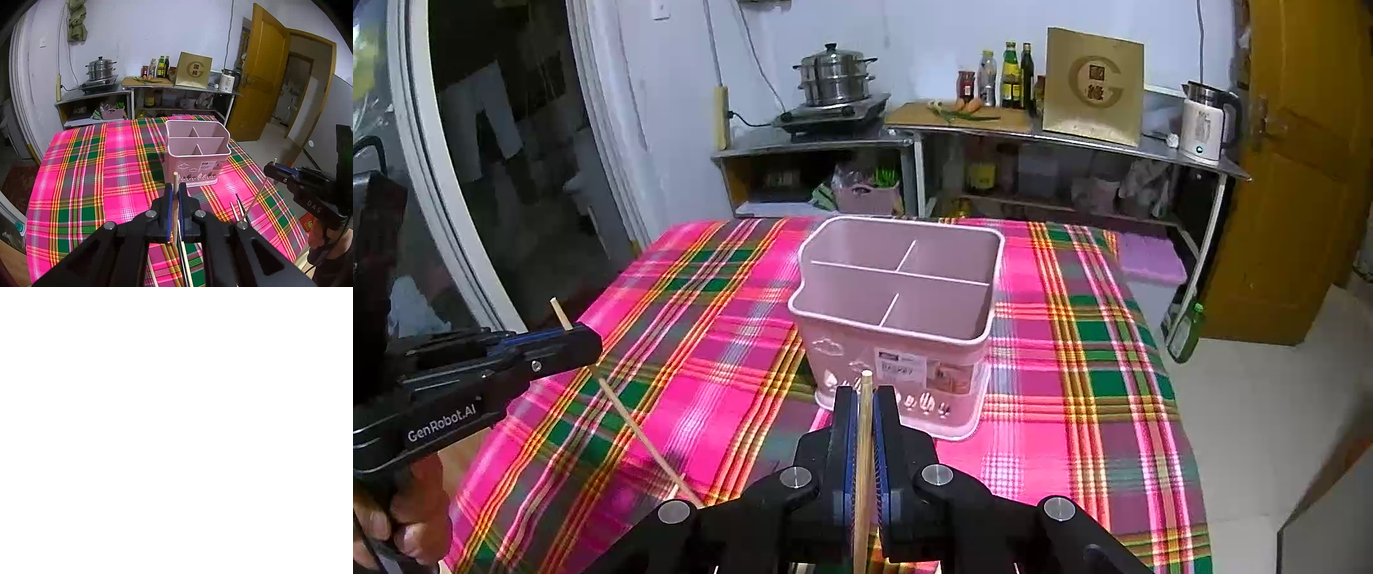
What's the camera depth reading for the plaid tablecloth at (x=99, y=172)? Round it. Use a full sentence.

The image puts the plaid tablecloth at (x=99, y=172) at a depth of 13 in.

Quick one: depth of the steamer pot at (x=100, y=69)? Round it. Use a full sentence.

In camera coordinates, the steamer pot at (x=100, y=69) has a depth of 35 in.

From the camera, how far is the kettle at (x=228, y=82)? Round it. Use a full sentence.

The distance between the lens and the kettle at (x=228, y=82) is 44 in.

